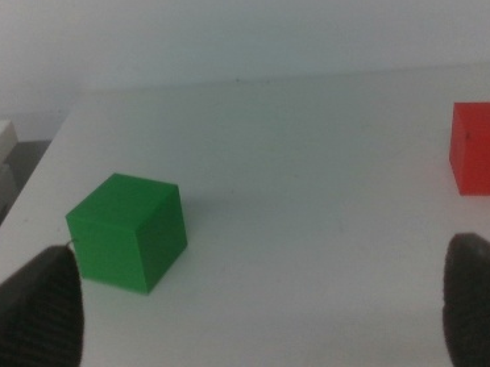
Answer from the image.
the green cube width across:
3.3 inches
